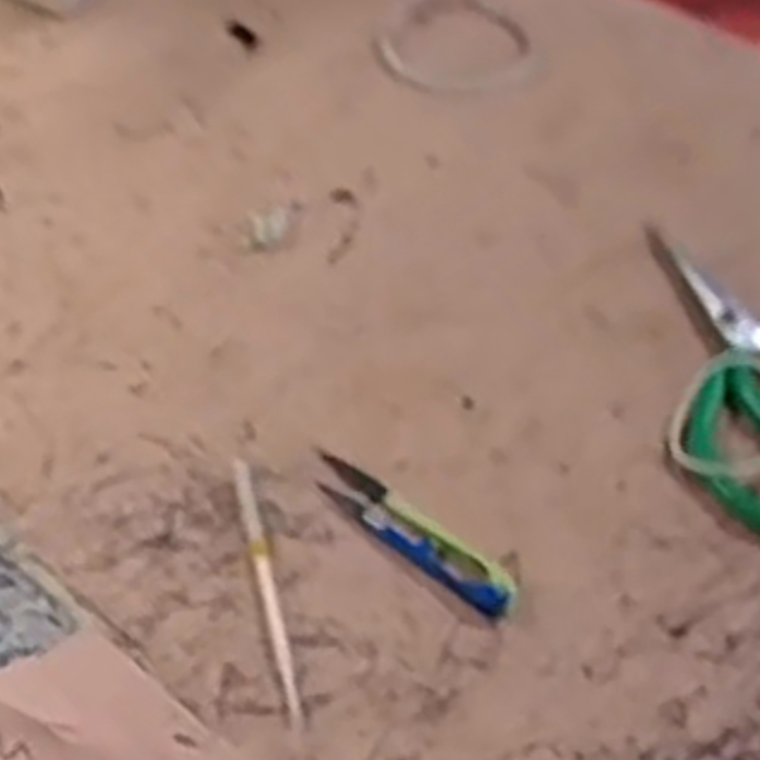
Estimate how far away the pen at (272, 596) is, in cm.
61.4
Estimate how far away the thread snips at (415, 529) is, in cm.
62.7
